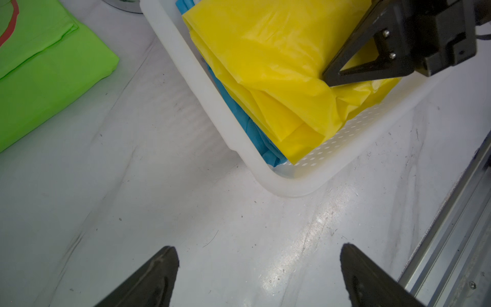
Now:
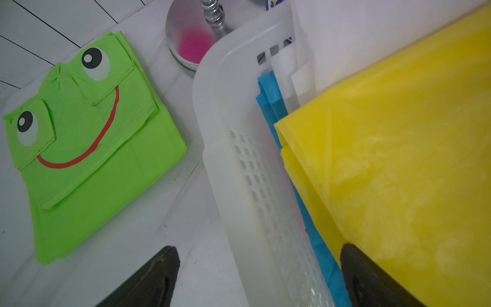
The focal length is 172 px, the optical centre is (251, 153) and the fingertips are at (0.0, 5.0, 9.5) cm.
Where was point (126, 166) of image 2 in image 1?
[43, 76]
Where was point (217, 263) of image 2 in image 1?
[162, 155]
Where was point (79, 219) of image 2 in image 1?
out of view
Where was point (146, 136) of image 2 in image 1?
[65, 49]
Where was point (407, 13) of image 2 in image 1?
out of view
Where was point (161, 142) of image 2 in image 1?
[87, 54]
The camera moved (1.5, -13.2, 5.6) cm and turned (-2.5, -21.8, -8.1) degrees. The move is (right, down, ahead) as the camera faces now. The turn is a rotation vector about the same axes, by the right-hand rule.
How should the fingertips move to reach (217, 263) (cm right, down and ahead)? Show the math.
In image 1: (162, 155)
Lens distortion: small
Without the rotation = (162, 155) rotated by (2.5, 21.8, 8.1) degrees = (235, 141)
Parallax in y = 141 - 263 = -122 px
Pixels from centre = 141 - 153 = -12 px
Depth = (focal length * move down - pixels from centre * move ahead) / parallax = (172 * (-13.2) - (-12) * 5.6) / (-122) = (-2270.4 - (-67.2)) / (-122) = -2203.2 / (-122) = 18.1 cm
Right of the camera: about -3.6 cm
Down from the camera: about 10.9 cm
From the fingertips = (right, down, depth) - fingertips = (-3.6, 10.9, 18.1) - (0.0, 5.0, 9.5) = (-3.6, 5.9, 8.6) cm
Would closing now pinch that exact spot? no
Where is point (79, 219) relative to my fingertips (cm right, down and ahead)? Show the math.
In image 1: out of view, so can't triangulate
Depth by eye: about 20.5 cm
Right of the camera: about -20.6 cm
Down from the camera: about 7.3 cm
From the fingertips = (right, down, depth) - fingertips = (-20.6, 7.3, 20.5) - (0.0, 5.0, 9.5) = (-20.6, 2.3, 11.0) cm
Would closing now pinch that exact spot? no
